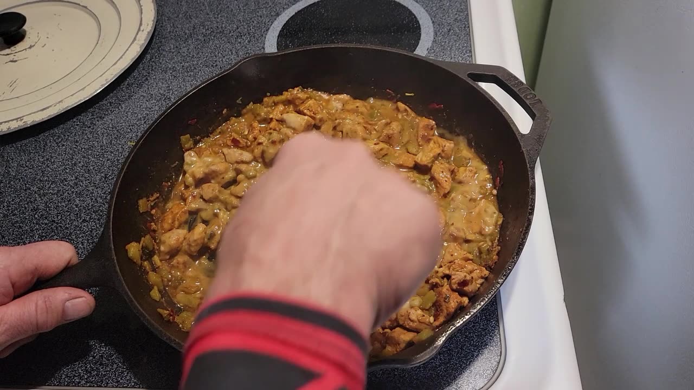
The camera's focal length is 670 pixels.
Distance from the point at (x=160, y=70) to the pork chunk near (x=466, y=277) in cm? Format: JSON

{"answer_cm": 37}

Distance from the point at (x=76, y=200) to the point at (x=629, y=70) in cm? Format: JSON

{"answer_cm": 51}

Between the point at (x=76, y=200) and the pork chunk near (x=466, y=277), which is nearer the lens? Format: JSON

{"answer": "pork chunk near (x=466, y=277)"}

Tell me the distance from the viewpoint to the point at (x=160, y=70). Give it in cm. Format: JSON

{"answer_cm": 66}

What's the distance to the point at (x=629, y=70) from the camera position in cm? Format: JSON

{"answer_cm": 63}

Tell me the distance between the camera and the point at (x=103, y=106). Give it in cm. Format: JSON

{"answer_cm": 63}

